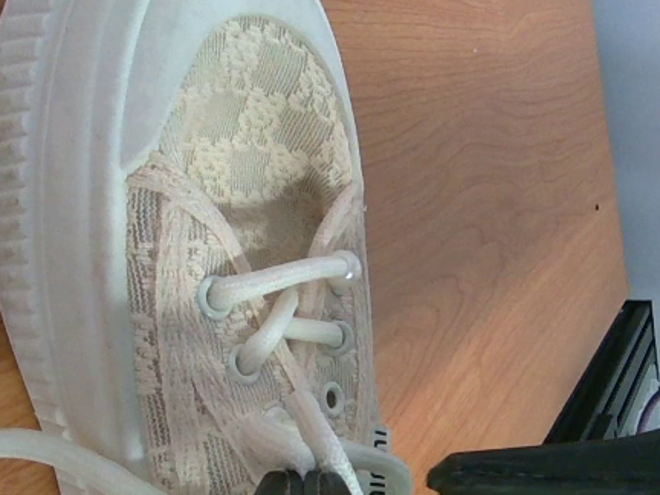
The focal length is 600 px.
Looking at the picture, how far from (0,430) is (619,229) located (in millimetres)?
602

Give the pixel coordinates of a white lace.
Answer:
[329, 451]

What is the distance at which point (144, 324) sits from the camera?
0.11 meters

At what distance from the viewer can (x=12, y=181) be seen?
117mm

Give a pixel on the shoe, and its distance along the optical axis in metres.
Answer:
[109, 199], 0.109 metres

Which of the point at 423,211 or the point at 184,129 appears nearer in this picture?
the point at 184,129

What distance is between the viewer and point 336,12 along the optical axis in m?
0.25

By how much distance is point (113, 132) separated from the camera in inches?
4.31

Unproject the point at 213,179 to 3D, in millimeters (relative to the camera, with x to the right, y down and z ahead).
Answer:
(-28, -16, 141)

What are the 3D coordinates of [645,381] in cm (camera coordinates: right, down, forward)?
(32.7, 13.9, 62.3)

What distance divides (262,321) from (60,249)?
0.04 meters

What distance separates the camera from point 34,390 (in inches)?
4.97

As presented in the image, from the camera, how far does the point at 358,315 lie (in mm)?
153

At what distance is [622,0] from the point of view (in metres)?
0.60

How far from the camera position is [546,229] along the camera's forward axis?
1.410ft

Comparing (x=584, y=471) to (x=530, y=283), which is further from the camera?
(x=530, y=283)

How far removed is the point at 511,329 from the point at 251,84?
276 millimetres

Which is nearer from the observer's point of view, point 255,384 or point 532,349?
point 255,384
